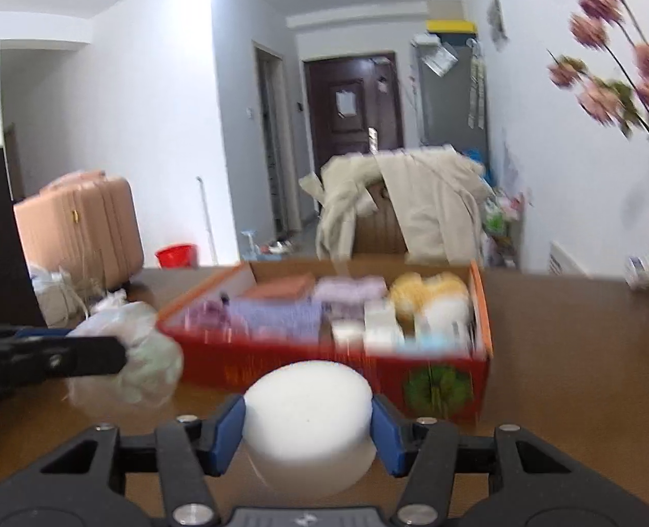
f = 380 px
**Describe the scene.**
A gripper holds a rounded white object above a brown table in a home. Behind it on the table is a red box of folded, colourful cloth items, with a plastic bag and a pink suitcase to the left. Further back are a chair draped with a cream garment, white walls and a dark door.

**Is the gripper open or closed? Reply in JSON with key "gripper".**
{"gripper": "closed"}

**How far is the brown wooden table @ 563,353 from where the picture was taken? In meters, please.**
0.37

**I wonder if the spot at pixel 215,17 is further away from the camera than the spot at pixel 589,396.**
yep

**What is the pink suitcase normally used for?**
Carrying belongings when travelling

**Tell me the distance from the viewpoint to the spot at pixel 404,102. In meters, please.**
4.29

